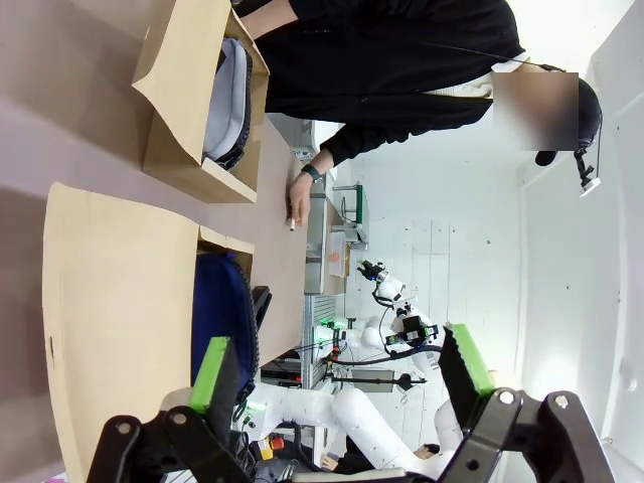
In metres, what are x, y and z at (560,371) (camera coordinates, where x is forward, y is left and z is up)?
(2.385, -1.931, -1.009)

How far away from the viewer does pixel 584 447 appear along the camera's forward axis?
68 mm

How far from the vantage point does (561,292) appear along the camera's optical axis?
2.564 meters

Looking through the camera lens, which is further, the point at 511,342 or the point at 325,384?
the point at 511,342

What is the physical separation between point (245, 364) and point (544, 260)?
3.208m

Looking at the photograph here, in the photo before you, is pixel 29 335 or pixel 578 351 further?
pixel 578 351

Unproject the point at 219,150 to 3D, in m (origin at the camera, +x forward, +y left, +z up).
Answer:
(0.456, 0.134, 0.127)

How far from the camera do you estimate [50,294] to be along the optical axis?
0.661 ft

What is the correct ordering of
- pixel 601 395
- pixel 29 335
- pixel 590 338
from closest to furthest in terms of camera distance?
pixel 29 335 < pixel 601 395 < pixel 590 338

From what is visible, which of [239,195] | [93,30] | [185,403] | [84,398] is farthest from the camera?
[239,195]

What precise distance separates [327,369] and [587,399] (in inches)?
76.50

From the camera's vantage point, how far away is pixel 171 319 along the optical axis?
34.7 centimetres

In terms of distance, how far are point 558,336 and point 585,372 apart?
480mm

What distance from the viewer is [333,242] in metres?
2.365

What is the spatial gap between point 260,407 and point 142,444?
38.98 inches

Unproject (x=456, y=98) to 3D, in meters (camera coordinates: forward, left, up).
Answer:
(0.777, -0.318, 0.352)

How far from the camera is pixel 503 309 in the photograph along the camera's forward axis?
3.180 meters

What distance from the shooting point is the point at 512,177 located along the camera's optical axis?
333.8 centimetres

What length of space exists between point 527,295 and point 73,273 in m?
3.666

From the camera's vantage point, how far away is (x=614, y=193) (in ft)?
6.343

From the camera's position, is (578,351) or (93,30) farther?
(578,351)

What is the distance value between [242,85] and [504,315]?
3.403 m

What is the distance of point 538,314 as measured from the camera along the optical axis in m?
2.898
